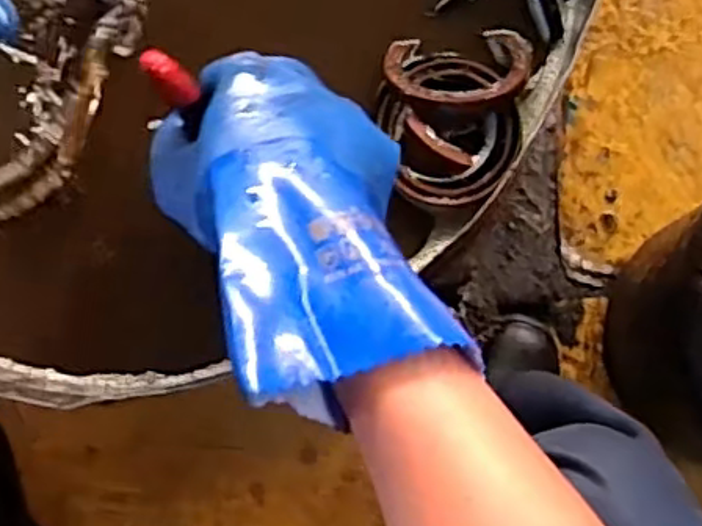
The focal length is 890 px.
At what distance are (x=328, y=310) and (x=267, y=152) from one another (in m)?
0.08

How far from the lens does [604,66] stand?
0.82 m

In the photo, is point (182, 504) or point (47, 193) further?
point (182, 504)

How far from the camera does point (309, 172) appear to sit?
374 mm

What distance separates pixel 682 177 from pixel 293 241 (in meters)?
0.56

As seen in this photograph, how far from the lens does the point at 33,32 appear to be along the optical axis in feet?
1.83

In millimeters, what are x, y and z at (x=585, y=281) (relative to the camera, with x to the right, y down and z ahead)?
(216, 17, 798)

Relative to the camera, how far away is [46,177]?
0.53 metres

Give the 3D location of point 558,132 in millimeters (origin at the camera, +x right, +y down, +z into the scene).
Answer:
(194, -120, 815)

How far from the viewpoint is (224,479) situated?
81.4cm

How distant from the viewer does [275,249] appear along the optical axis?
0.36 m

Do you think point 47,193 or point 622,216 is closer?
point 47,193

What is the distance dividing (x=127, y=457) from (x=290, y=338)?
52.7 cm

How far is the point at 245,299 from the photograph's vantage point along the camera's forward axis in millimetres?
342

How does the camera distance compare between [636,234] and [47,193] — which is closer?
[47,193]

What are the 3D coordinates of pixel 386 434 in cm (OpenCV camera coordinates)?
(1.5, 6.8, 34.8)

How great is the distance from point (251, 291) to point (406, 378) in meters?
0.07

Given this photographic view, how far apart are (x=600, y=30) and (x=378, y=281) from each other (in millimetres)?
571

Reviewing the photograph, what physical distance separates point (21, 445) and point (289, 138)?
54.5 cm

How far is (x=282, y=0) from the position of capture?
54.8 cm

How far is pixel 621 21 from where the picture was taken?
0.83 m
